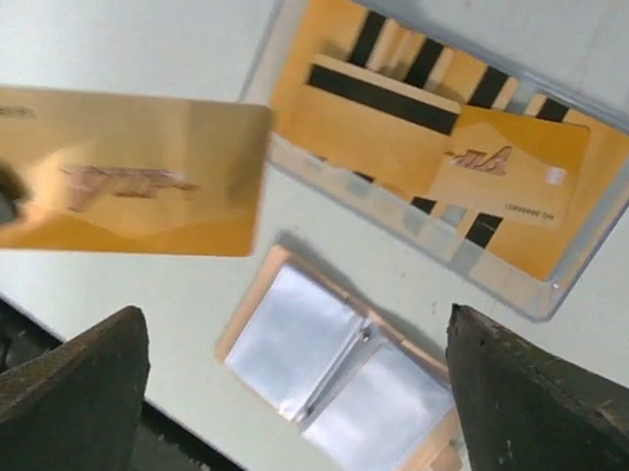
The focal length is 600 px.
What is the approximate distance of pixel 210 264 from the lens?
1.358ft

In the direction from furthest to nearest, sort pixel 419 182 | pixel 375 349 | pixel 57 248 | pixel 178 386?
pixel 178 386, pixel 375 349, pixel 419 182, pixel 57 248

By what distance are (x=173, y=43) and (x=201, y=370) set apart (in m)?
0.23

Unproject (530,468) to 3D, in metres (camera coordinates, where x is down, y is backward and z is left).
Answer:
(0.038, -0.096, -0.035)

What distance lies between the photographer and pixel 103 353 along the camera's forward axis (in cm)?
11.3

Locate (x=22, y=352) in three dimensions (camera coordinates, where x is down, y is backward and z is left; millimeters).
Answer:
(101, -505, 252)

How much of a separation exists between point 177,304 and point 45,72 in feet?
0.66

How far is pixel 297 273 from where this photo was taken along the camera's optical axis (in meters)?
0.38

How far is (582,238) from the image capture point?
0.32 meters

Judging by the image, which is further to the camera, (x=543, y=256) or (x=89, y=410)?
(x=543, y=256)

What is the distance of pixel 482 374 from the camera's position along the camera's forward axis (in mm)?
122

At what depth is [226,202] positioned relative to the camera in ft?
0.52

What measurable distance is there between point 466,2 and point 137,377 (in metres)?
0.27

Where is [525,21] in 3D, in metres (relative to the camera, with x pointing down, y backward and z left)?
(-0.109, -0.309, -0.107)

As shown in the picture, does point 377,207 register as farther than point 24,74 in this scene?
No

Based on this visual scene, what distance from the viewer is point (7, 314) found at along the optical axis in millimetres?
511

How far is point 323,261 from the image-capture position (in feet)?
1.25

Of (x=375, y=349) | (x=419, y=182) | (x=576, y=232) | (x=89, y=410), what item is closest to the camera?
(x=89, y=410)

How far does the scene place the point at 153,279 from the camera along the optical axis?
43.7cm

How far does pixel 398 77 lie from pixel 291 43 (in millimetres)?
73

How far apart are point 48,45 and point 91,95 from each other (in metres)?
0.35

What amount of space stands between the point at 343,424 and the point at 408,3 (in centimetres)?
25.5

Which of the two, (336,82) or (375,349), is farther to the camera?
(375,349)
